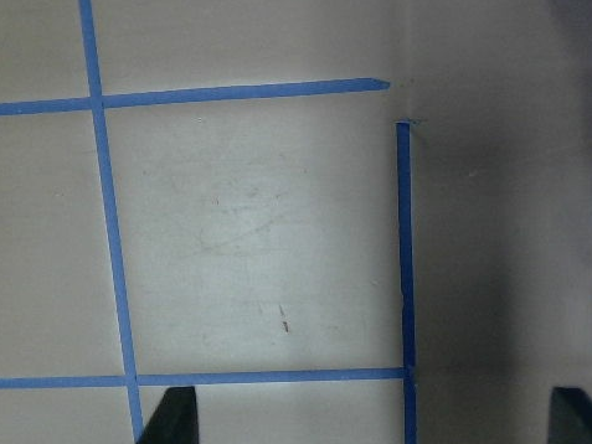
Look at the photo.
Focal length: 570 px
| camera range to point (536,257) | 45 cm |
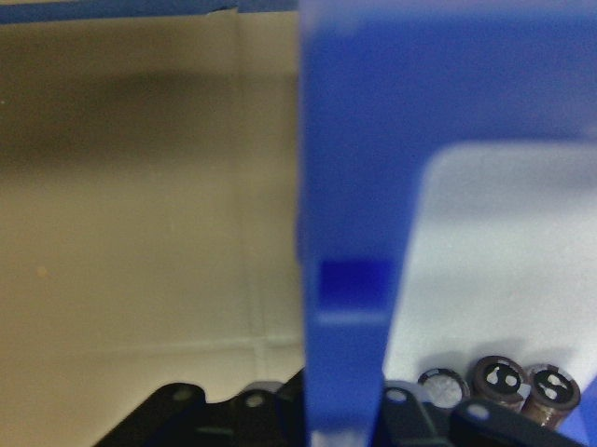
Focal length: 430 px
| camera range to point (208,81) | 27 cm |
